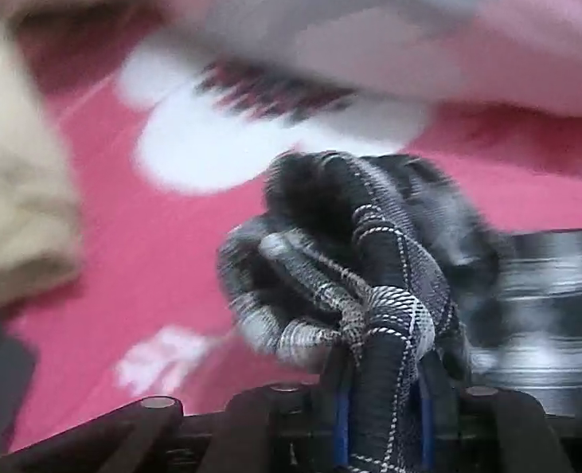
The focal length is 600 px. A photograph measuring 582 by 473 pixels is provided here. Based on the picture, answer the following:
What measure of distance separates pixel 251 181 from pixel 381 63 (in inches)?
4.26

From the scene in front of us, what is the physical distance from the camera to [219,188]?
366 millimetres

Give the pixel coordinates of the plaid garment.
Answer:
(361, 273)

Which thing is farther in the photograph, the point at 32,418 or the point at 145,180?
the point at 145,180

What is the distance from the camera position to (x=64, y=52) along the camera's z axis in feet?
1.437

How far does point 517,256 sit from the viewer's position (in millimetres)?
303

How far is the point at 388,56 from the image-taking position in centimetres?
34.6

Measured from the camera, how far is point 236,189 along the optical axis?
36.5cm

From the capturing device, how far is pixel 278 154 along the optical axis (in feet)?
1.257

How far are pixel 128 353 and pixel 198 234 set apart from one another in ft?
0.271

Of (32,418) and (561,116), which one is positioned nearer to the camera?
(32,418)

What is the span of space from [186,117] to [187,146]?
0.089 feet

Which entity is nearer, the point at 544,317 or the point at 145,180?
the point at 544,317

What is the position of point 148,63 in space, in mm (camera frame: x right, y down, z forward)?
(-111, -130, 435)

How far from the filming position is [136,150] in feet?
1.266

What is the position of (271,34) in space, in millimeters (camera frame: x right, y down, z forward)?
(-15, -127, 364)

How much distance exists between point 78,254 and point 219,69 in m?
0.192

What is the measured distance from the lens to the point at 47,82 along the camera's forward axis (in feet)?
1.386
